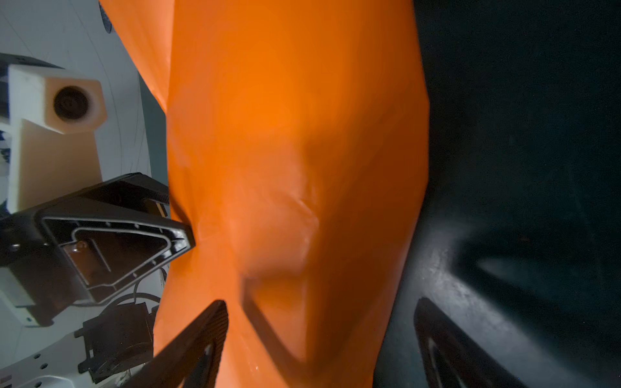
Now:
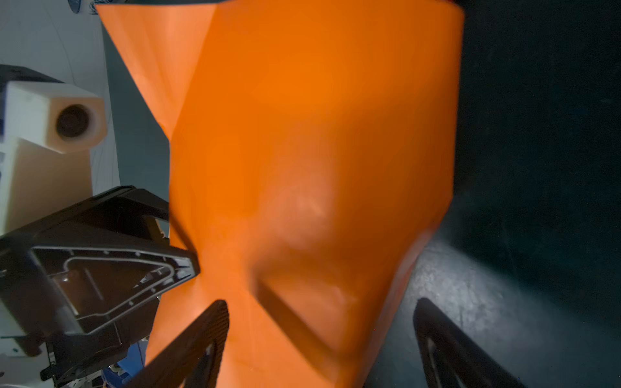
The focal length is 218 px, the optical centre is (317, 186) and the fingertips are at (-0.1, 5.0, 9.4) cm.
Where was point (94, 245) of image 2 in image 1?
[97, 217]
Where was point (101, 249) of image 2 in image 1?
[103, 220]
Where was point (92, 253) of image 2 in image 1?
[95, 225]
